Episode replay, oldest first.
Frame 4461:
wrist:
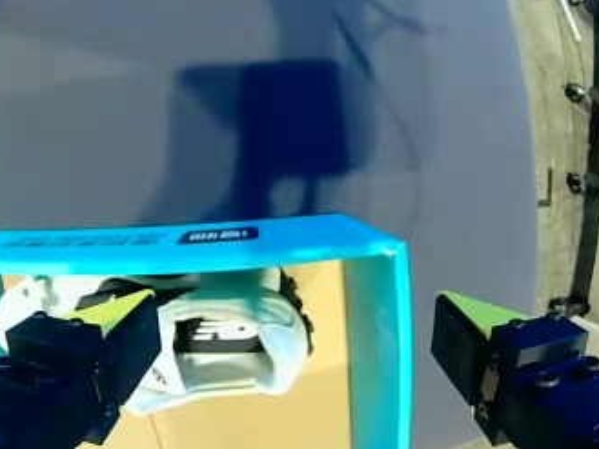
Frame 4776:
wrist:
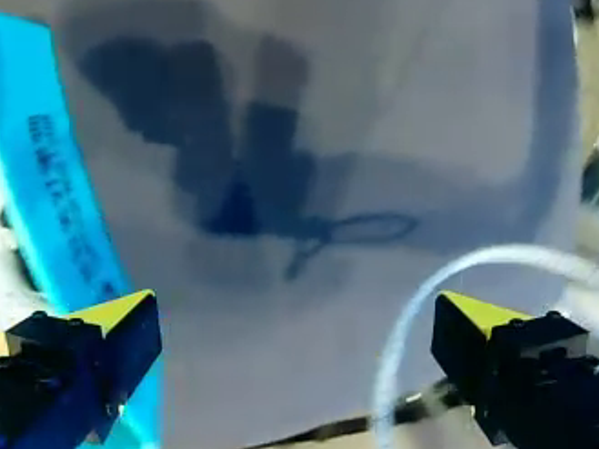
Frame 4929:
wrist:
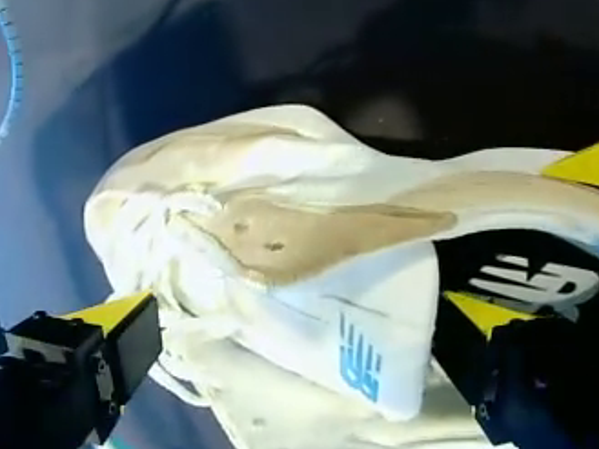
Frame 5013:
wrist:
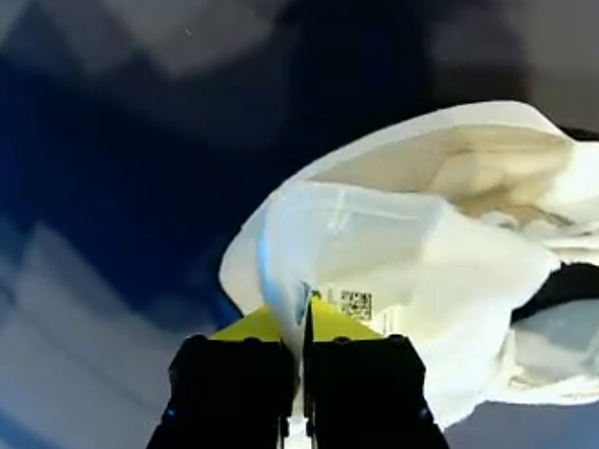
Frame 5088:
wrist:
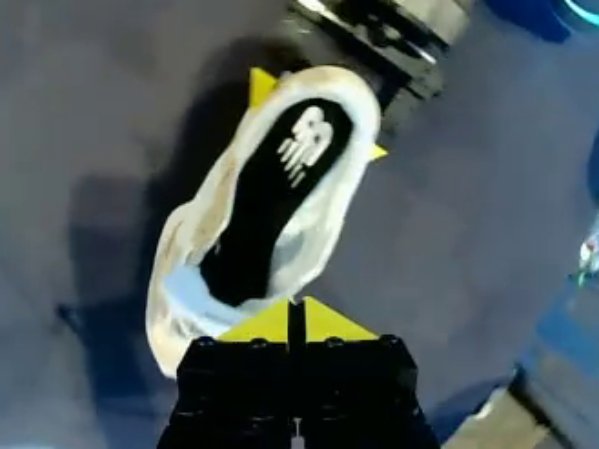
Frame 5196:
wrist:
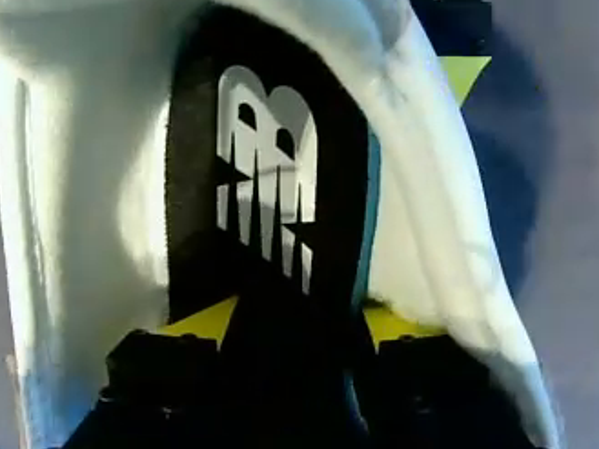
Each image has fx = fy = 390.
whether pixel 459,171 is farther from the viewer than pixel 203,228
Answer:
nope
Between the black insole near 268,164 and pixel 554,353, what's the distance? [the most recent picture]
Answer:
about 15 cm
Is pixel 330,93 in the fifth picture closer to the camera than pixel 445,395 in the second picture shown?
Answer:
yep
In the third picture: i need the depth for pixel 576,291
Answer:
about 11 cm
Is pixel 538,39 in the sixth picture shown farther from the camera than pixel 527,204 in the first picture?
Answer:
nope
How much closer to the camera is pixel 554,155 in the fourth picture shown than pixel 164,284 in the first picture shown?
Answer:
15 cm
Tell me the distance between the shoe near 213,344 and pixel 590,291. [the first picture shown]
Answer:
about 152 cm
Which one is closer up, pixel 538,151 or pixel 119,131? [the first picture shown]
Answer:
pixel 119,131
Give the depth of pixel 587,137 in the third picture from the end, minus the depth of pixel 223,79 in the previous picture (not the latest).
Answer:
-15 cm
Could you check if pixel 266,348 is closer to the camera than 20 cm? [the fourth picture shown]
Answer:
yep
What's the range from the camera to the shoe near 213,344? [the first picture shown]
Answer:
about 31 cm
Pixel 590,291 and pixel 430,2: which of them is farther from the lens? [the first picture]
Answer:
pixel 590,291
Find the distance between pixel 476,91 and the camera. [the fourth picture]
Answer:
about 14 cm
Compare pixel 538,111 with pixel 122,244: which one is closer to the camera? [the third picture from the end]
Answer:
pixel 538,111
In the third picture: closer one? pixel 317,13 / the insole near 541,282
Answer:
the insole near 541,282
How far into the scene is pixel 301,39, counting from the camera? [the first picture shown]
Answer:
about 33 cm
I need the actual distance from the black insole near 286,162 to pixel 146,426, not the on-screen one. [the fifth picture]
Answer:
about 35 cm
